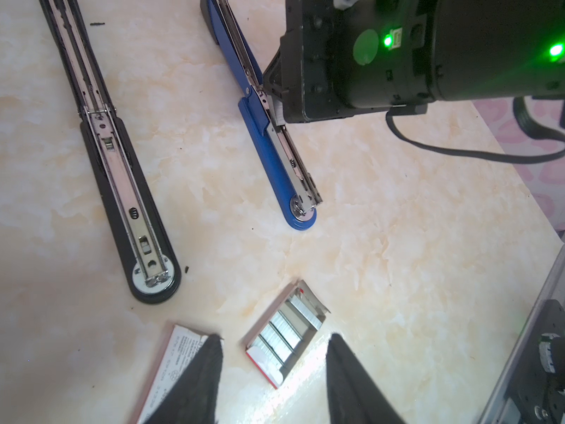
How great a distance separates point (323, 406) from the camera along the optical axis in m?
0.208

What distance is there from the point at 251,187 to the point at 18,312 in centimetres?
18.9

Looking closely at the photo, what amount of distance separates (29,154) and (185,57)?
0.170 meters

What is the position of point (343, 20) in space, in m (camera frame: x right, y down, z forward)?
(0.035, -0.104, 0.139)

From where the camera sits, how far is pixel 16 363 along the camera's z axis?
0.140 m

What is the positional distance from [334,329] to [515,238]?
39.5 cm

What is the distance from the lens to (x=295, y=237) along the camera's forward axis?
246mm

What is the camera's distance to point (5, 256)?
0.499 feet

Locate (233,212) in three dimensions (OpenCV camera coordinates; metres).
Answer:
(-0.048, 0.000, 0.227)

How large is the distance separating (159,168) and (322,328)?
0.679ft

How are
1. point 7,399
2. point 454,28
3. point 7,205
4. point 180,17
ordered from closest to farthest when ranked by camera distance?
1. point 454,28
2. point 7,399
3. point 7,205
4. point 180,17

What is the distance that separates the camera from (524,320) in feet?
1.186

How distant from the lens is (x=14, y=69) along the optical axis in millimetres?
187

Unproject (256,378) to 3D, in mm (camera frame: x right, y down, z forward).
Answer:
(-22, 127, 193)

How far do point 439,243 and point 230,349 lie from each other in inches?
11.90

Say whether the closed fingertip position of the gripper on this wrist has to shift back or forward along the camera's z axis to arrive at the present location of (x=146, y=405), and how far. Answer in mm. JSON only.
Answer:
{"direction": "forward", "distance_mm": 57}

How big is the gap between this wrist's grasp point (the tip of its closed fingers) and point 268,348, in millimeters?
124

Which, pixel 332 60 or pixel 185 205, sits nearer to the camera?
pixel 332 60

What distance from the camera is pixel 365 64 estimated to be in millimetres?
130

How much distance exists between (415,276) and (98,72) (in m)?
0.380

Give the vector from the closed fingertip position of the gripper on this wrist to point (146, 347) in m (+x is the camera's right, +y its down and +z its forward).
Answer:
(-0.095, 0.042, 0.076)

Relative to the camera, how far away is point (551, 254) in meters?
0.452

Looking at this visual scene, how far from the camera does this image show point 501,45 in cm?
9.1

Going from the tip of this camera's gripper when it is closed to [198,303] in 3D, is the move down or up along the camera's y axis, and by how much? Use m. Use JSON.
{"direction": "down", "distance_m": 0.020}

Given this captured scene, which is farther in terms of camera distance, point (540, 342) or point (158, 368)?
point (540, 342)

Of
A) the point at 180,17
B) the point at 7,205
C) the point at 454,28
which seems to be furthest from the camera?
the point at 180,17
